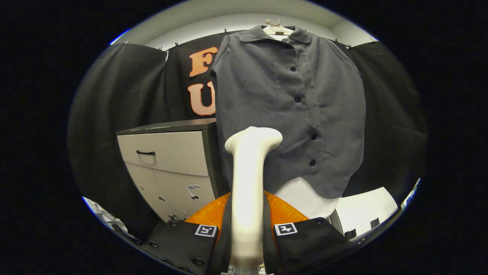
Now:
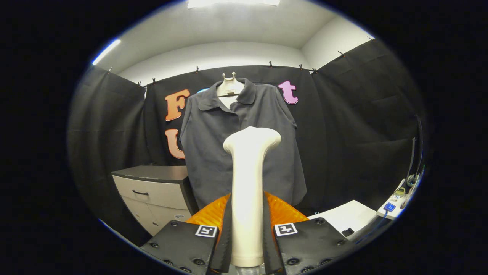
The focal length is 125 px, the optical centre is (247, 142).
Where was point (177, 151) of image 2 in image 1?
[200, 108]
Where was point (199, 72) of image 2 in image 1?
[229, 32]
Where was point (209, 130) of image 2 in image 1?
[256, 59]
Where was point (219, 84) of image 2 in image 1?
[263, 26]
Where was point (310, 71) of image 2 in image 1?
[346, 46]
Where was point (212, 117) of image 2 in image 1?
[259, 47]
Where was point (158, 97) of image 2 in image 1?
[181, 56]
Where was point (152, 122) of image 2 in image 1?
[173, 81]
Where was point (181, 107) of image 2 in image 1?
[208, 62]
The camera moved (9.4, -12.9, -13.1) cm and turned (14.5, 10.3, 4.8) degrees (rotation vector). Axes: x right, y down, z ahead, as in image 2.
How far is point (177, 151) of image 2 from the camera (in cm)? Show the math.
In image 1: (200, 108)
Lens distortion: too large to triangulate
Depth by eye ~ 105.2 cm
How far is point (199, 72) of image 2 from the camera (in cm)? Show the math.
In image 1: (229, 32)
Lens distortion: too large to triangulate
Depth by eye ~ 108.3 cm
